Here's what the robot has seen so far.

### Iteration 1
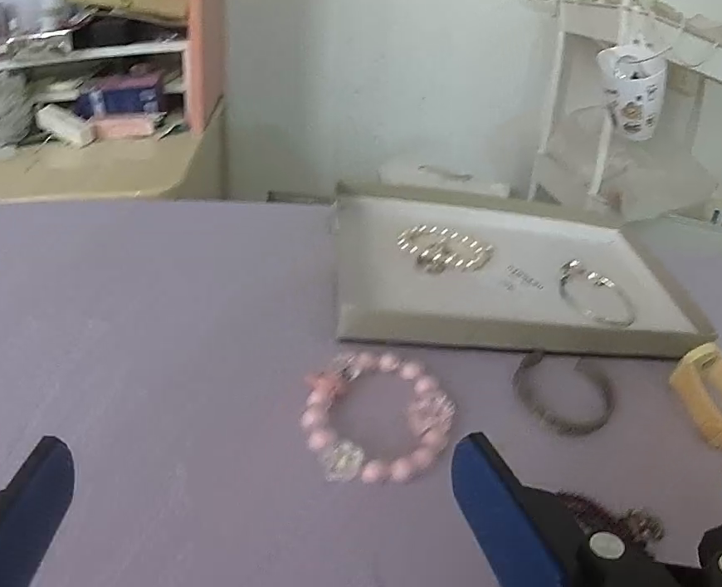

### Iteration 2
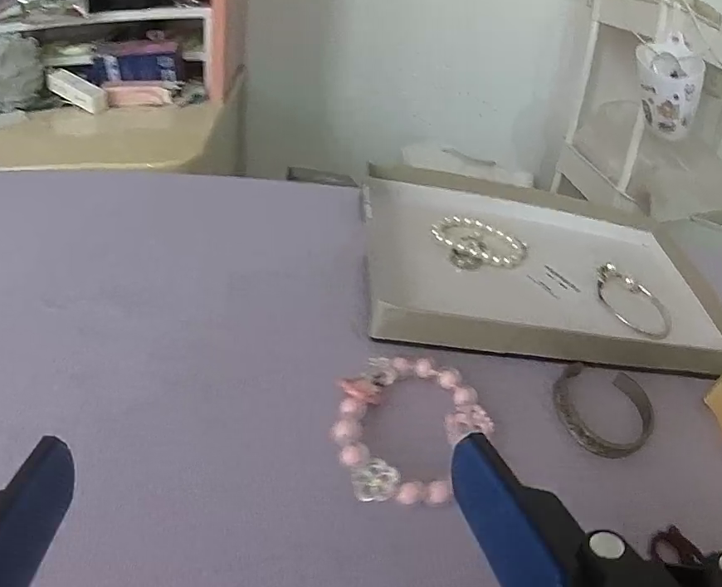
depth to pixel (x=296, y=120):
86 centimeters.
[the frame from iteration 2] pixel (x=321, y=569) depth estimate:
17 centimeters.
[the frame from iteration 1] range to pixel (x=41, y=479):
8 centimeters.
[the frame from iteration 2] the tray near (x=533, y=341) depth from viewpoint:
28 centimeters.
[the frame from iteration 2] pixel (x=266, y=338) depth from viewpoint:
27 centimeters.
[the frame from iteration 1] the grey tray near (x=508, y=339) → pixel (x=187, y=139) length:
48 centimeters.
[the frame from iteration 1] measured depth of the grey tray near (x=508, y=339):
31 centimeters.
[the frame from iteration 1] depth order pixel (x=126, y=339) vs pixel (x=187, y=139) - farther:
Pixel (x=187, y=139).
